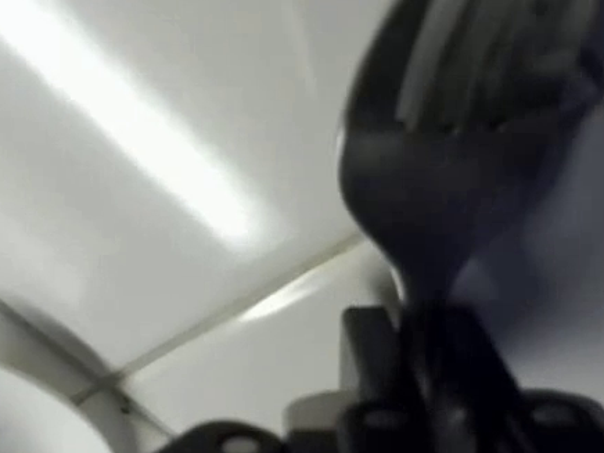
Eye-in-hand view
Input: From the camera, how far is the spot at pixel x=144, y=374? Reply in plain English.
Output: Approximately 19.5 centimeters.
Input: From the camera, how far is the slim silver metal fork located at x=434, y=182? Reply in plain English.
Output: Approximately 14.2 centimeters.
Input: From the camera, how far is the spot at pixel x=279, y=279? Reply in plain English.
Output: Approximately 17.2 centimeters.
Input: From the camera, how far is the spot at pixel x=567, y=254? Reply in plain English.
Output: Approximately 15.9 centimeters.
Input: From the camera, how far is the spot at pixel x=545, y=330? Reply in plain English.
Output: Approximately 17.0 centimeters.
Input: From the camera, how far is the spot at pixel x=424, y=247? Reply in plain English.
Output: Approximately 14.7 centimeters.
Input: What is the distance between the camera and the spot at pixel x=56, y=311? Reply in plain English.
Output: 18.6 centimeters, roughly.
